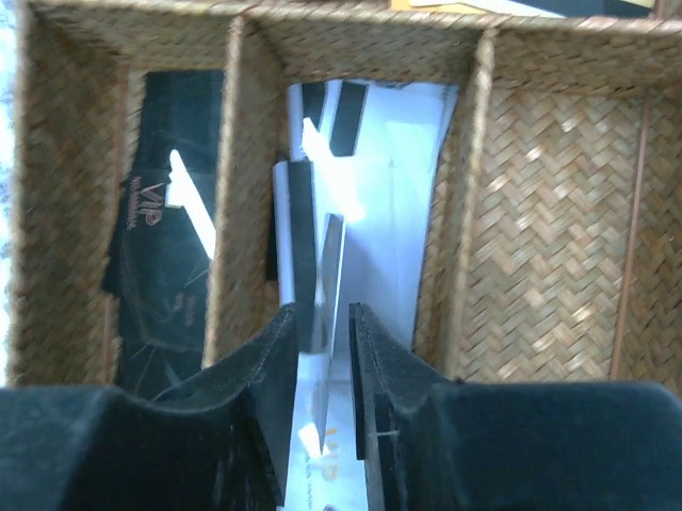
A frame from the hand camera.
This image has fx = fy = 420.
If the black card at pixel [161, 245] were pushed farther away from the gripper in the camera view, which side of the gripper would it end up on, right or left?
left

Reading this image like a line of English text, which would you reach first, the thin pale credit card at pixel [328, 272] or the black card at pixel [161, 245]?
the black card

